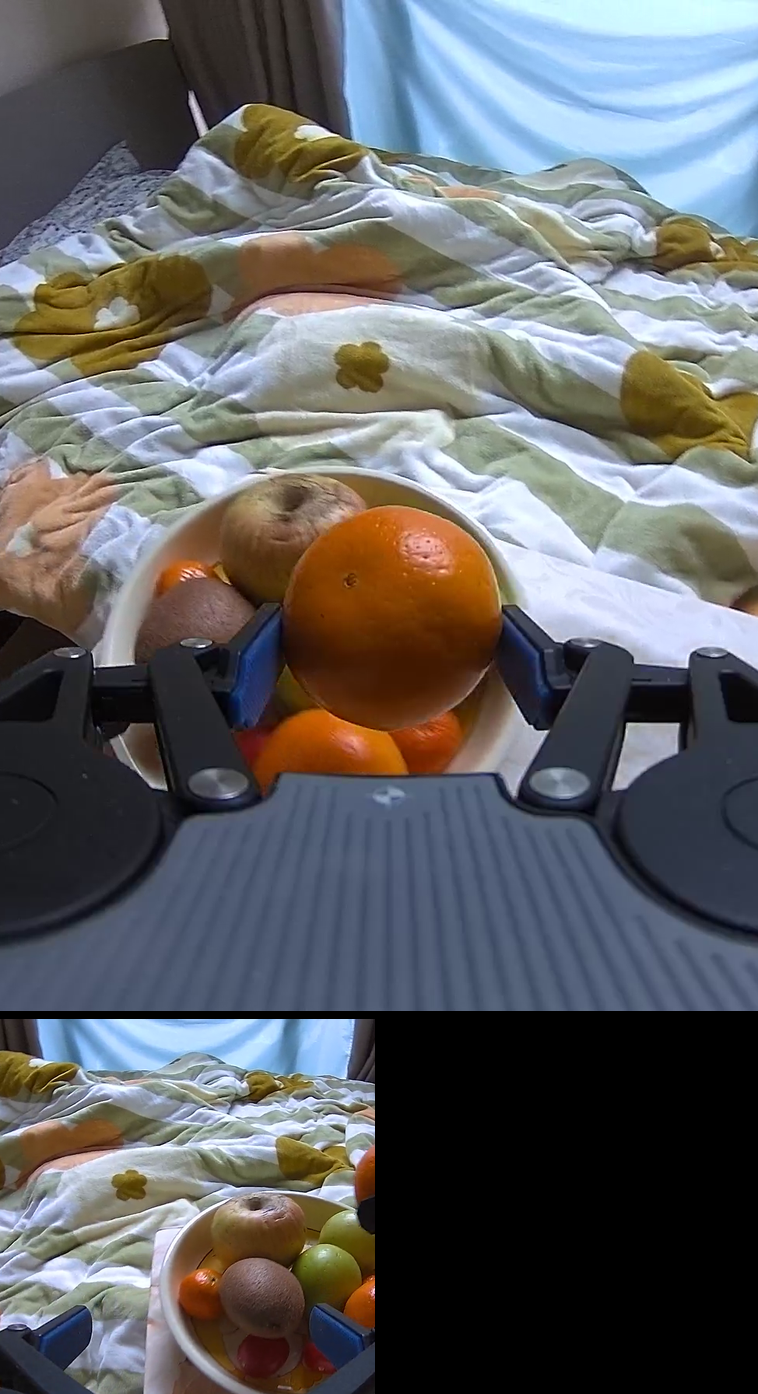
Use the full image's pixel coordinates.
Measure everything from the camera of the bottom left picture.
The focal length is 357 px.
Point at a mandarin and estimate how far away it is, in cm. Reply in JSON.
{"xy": [201, 1293], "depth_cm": 23.2}
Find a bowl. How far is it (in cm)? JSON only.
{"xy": [170, 1271], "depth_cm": 24.5}
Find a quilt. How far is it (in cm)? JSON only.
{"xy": [34, 1180], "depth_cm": 66.9}
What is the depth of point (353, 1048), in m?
1.226
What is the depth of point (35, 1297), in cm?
48.7
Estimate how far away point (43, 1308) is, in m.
0.462
